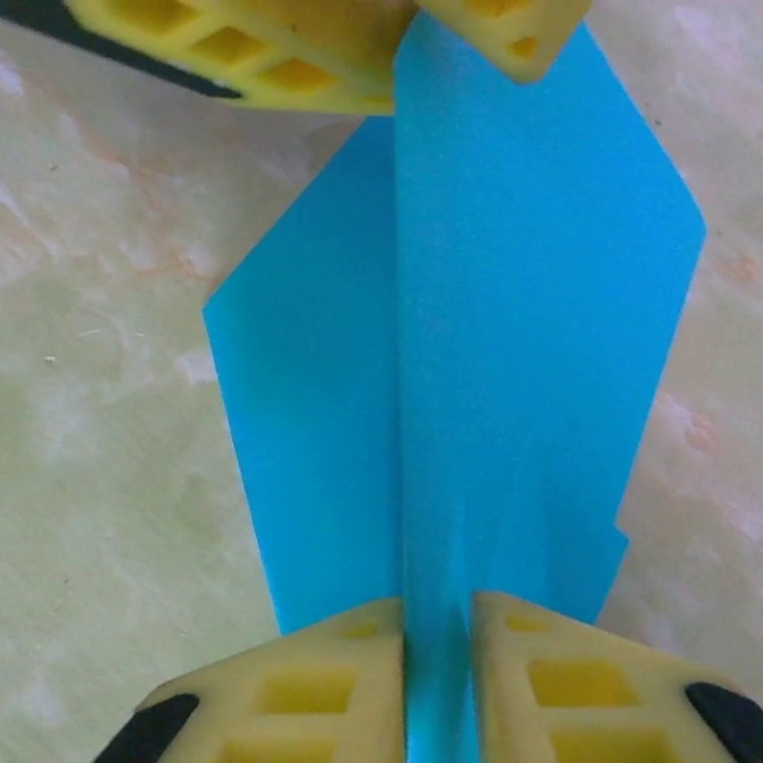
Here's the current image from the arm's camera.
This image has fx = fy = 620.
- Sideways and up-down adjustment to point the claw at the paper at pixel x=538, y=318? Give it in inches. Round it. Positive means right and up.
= (+1, +1)
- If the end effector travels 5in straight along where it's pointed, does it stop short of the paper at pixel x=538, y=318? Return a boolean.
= false
